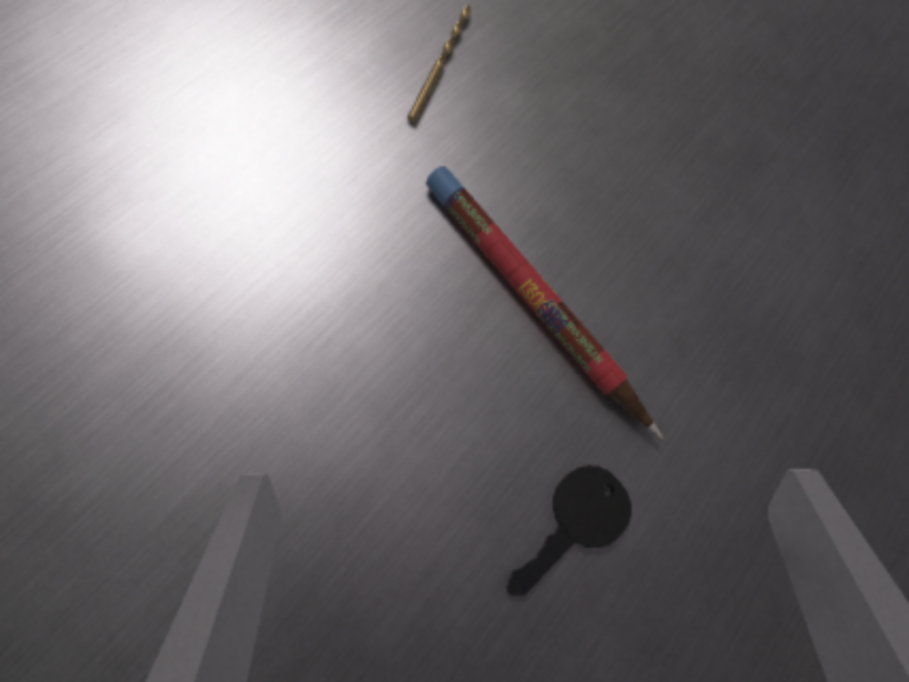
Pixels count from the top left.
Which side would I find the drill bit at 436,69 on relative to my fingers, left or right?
left
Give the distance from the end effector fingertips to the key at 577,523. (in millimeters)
96 mm
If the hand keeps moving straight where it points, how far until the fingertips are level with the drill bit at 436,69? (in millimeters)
190 mm
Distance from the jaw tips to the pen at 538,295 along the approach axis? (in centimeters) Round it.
11 cm
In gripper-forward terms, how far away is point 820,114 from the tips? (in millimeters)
213 mm
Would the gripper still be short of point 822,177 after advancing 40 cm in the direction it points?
no
